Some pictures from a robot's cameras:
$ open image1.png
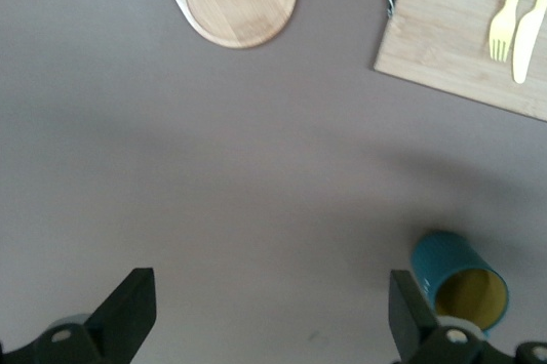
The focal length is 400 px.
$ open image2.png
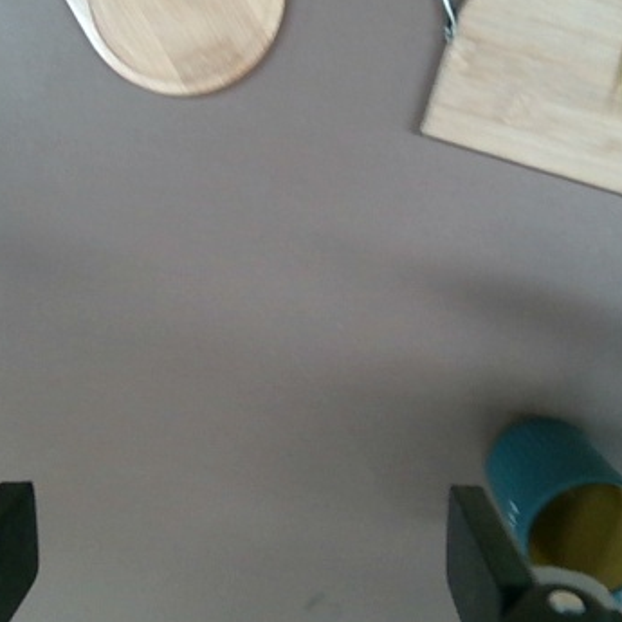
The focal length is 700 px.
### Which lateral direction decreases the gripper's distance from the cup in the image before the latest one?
right

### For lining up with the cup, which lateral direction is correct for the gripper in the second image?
right

